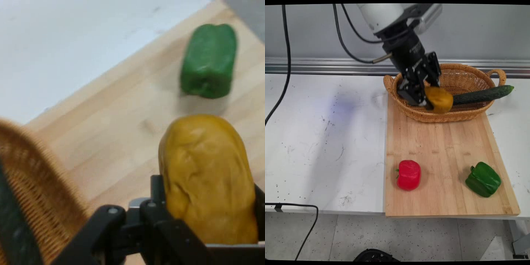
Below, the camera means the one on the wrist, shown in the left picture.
grip width for the green pepper seen at x=209, y=59: 6 centimeters
the wicker basket seen at x=28, y=182 camera distance: 41 centimeters
the cutting board seen at x=117, y=127 depth from viewpoint: 44 centimeters
length of the green pepper seen at x=209, y=59: 9 centimeters
